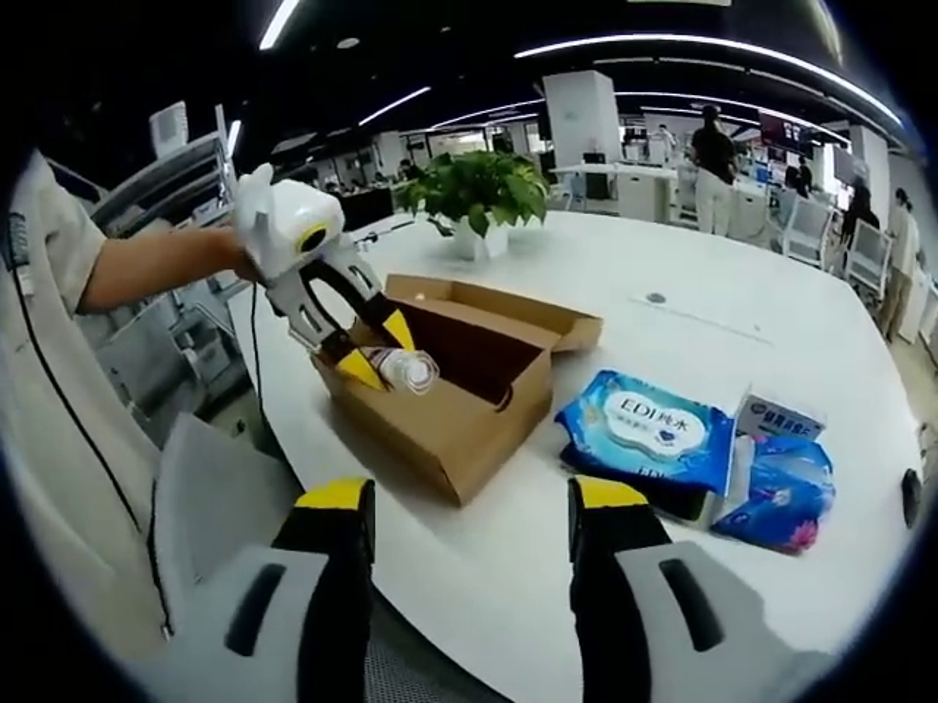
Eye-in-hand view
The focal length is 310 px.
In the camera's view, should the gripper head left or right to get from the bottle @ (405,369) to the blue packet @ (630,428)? Right
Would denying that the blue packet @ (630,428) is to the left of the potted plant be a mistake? No
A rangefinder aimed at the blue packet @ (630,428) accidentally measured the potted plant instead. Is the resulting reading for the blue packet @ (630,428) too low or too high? Too high
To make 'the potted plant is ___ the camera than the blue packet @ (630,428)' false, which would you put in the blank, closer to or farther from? Closer to
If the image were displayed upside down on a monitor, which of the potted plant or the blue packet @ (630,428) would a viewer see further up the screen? The blue packet
